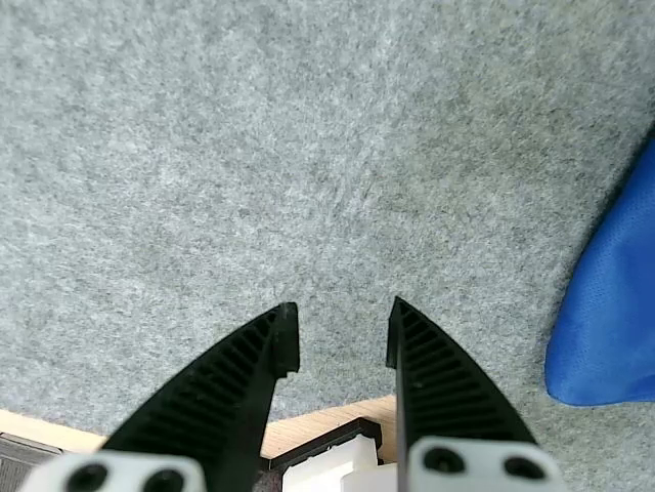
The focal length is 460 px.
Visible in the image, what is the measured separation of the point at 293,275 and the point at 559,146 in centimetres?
11.8

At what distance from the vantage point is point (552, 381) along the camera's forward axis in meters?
0.228

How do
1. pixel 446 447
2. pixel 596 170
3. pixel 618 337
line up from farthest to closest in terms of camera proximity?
pixel 618 337, pixel 596 170, pixel 446 447

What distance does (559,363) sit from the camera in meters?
0.222

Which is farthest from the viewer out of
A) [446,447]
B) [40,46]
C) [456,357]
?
[40,46]

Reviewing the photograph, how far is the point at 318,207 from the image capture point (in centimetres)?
19.0

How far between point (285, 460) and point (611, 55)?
9.58 inches

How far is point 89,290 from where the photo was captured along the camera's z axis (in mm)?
208

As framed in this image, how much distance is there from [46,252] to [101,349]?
0.177 feet

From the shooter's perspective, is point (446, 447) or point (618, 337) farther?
point (618, 337)

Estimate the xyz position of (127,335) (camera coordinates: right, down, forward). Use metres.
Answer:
(-0.088, 0.044, 0.219)

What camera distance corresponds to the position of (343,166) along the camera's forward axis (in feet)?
0.597

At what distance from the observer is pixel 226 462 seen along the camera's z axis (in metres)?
0.079

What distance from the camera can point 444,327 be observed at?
217 mm

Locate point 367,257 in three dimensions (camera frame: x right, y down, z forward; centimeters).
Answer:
(2.3, 0.7, 20.0)

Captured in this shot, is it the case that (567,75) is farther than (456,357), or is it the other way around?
(567,75)

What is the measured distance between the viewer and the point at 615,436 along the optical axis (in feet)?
0.832

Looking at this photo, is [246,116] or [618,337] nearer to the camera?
[246,116]

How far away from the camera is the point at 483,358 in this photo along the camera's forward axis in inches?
8.96

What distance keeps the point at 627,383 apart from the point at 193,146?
22.7 centimetres

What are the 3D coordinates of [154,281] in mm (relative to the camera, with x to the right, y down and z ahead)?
(-71, 18, 206)

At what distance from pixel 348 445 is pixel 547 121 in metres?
0.183

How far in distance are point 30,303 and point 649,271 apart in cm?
27.0
